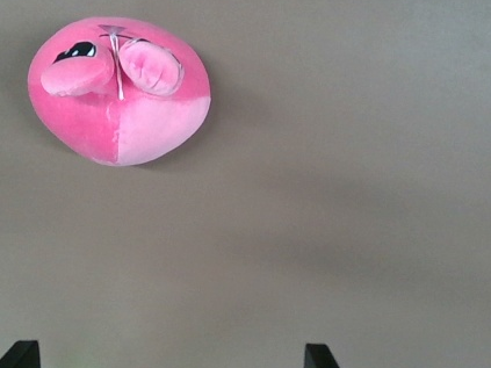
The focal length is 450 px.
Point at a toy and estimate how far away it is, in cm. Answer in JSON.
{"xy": [120, 87], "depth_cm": 39.7}
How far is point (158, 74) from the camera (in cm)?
37.0
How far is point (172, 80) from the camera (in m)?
0.381
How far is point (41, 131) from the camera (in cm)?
55.6
